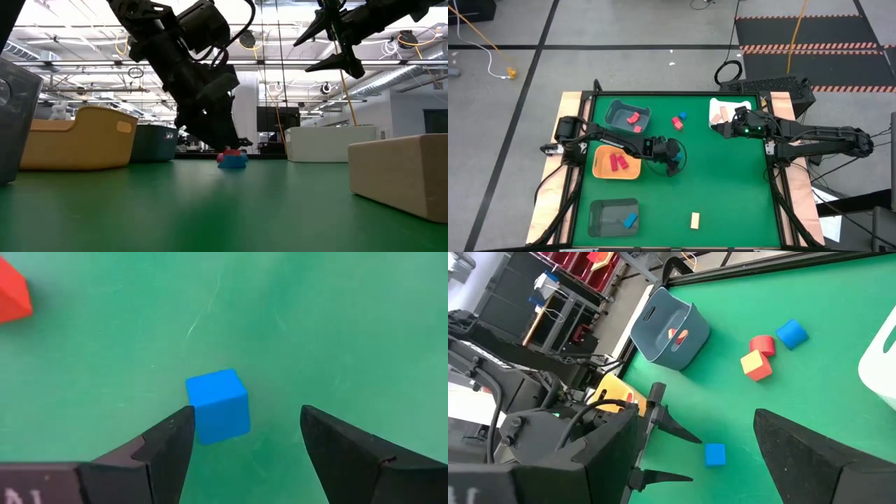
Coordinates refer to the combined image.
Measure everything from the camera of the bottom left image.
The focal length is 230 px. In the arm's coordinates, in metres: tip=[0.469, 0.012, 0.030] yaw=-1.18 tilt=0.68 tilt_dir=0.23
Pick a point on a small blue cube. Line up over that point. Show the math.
Small blue cube: pixel (218, 406)
Spot straight below the gripper: (241, 423)
Gap right in the picture: about -0.013 m
Gap up in the picture: about 0.008 m
Picture right, in the arm's axes = (cos(yaw), sin(yaw)) = (cos(-1.18), sin(-1.18)) = (0.381, -0.925)
Picture up, in the arm's axes = (-sin(yaw), cos(yaw)) = (0.925, 0.381)
Move = gap right * picture right + gap up * picture up = -0.013 * (0.381, -0.925) + 0.008 * (0.925, 0.381) = (0.002, 0.015) m
New position = tip + move = (0.469, 0.012) + (0.002, 0.015) = (0.471, 0.027) m
Distance to move = sqrt(0.002^2 + 0.015^2) = 0.015 m
Lined up before the move (within 0.02 m)? 0.015 < 0.02, so yes
